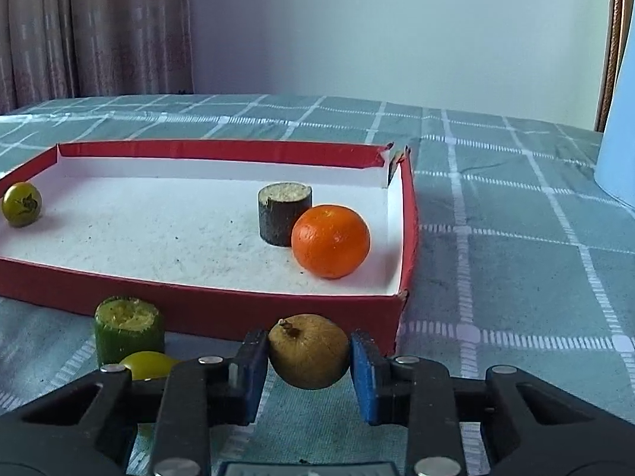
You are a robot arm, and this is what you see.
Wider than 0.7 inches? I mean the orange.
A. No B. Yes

B

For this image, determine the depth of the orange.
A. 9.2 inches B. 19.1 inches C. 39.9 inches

A

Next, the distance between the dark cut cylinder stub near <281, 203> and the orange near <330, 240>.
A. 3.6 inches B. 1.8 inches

B

